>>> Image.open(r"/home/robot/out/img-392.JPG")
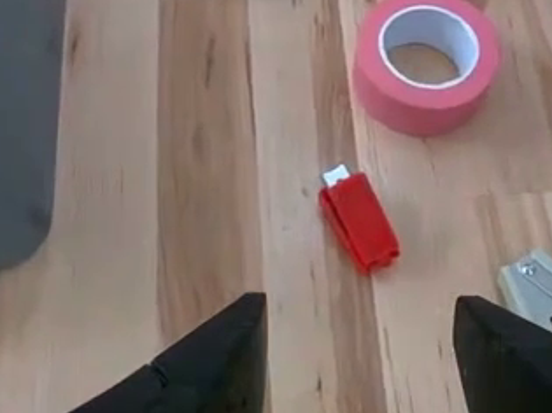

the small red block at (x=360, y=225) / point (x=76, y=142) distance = 13.4cm
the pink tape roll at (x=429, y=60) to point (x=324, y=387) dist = 15.8cm
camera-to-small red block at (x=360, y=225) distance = 22.1cm
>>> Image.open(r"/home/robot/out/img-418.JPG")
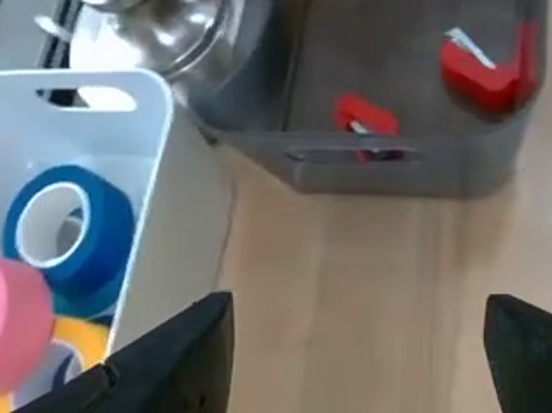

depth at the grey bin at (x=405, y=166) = 23.3cm
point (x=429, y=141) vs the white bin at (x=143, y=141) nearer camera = Point (x=429, y=141)
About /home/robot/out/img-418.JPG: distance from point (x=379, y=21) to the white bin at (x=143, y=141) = 14.6cm
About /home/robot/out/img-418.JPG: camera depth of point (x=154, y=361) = 7.8cm
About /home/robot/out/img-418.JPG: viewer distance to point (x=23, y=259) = 28.0cm
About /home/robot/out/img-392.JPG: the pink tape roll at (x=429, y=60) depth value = 26.7cm
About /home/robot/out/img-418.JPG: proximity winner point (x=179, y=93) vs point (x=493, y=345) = Point (x=493, y=345)
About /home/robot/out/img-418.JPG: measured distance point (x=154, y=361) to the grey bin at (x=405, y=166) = 17.5cm
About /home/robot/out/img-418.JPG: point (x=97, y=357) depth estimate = 24.6cm
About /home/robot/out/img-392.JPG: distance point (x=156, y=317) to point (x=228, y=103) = 10.2cm
